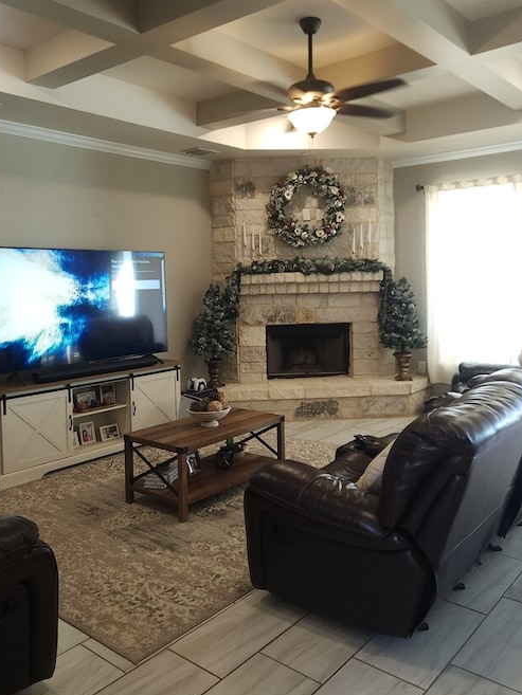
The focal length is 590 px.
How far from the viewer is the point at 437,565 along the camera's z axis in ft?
7.62

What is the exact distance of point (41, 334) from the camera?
467 centimetres

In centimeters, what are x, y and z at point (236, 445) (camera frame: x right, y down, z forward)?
(-18, 71, 436)

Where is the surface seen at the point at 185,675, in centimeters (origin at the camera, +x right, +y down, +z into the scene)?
(-29, 125, 234)

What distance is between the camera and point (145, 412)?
17.6 ft

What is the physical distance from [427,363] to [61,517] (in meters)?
4.27

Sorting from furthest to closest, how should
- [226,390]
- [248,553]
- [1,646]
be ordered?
[226,390]
[248,553]
[1,646]

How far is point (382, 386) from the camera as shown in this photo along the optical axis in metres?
6.15

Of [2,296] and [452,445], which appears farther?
[2,296]

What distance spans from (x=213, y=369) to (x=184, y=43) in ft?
11.3

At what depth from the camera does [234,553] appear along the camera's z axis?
10.8ft

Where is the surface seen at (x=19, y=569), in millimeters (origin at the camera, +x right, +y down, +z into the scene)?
(-819, 750, 2056)

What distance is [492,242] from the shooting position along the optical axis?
19.3ft

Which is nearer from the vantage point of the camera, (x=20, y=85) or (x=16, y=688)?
(x=16, y=688)

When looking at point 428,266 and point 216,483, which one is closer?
point 216,483

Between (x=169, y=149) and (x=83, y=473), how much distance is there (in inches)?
122

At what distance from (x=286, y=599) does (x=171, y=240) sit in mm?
4124

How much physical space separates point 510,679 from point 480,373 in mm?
3280

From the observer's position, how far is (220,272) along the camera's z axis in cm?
639

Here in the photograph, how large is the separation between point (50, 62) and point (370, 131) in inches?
120

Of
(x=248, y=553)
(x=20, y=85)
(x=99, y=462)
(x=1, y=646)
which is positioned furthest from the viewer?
(x=99, y=462)

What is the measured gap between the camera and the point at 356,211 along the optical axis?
621 centimetres

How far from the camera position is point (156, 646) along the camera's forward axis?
2524 mm
